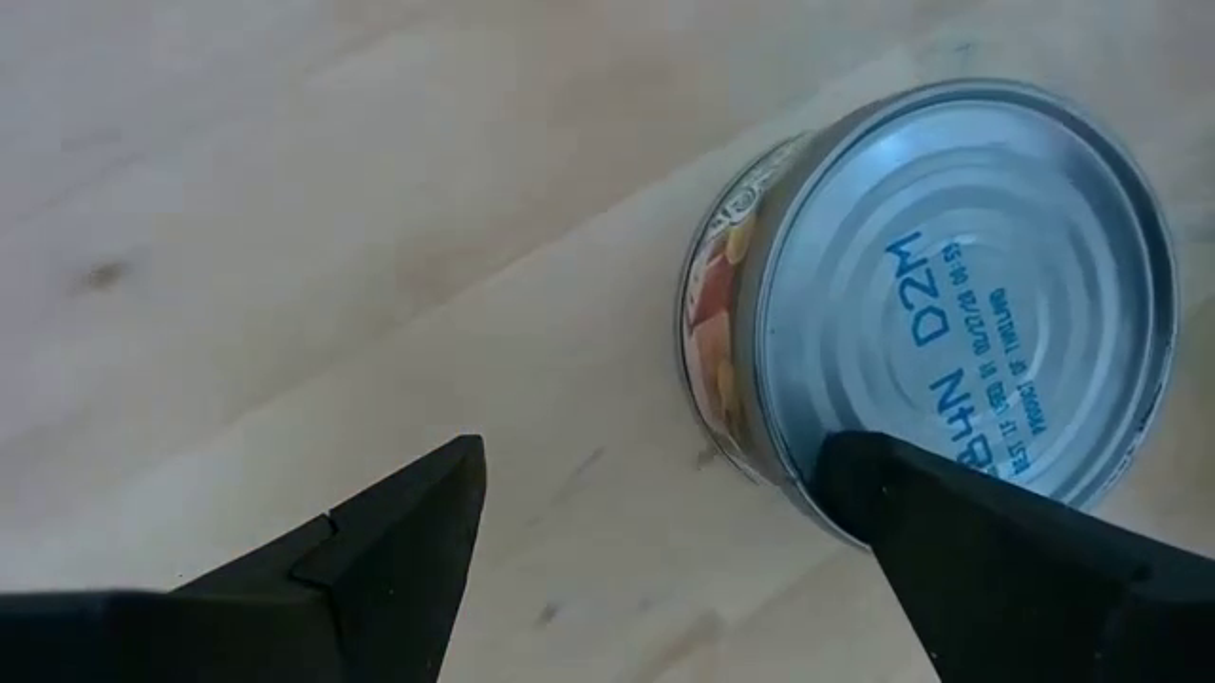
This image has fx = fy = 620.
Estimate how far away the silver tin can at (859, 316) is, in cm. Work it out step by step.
Real size ≈ 9.1 cm
Edges: (676, 341), (1173, 274)
Size in the image = √((1173 − 676)² + (341 − 274)²) = 501 px
Distance from the camera = focal length × real size ÷ size in the image = 620 × 9.1 ÷ 501 = 11.3 cm
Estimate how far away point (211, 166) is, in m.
0.095
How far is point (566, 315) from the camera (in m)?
0.108
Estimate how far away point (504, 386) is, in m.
0.108
